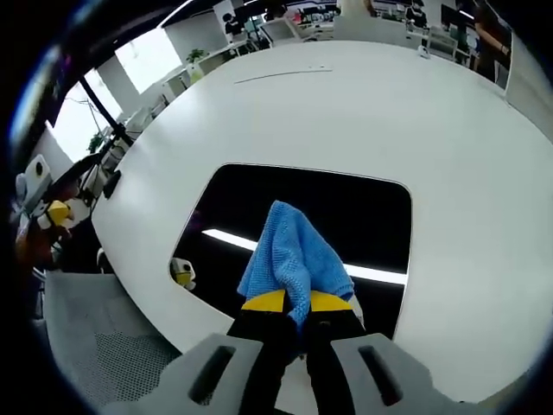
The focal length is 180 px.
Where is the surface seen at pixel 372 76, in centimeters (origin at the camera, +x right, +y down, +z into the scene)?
(19.1, -29.8, 28.8)

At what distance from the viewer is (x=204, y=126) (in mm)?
319

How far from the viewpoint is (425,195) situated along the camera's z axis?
0.459 feet

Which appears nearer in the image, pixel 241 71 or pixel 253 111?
pixel 253 111

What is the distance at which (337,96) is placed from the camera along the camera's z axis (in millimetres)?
259

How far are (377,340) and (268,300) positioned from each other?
5.8cm

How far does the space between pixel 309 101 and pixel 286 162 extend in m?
0.148

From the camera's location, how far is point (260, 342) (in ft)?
0.181

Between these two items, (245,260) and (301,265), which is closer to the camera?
(301,265)

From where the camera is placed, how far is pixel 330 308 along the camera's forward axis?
8.1 centimetres

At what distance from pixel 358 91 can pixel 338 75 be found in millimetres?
102

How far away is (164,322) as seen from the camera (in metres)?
0.138

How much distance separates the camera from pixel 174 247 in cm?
18.3

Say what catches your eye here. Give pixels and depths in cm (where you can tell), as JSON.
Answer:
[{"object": "mirror", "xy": [259, 194]}, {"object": "mesh chair", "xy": [95, 346]}, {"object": "white bench", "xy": [449, 130]}, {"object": "blue cleaning cloth", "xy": [292, 255], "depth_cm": 10.4}]

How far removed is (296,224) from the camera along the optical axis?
12.2cm

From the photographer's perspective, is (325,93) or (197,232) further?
(325,93)

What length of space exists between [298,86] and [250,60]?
0.563m

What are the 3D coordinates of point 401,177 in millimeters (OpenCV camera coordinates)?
(116, -34, 157)
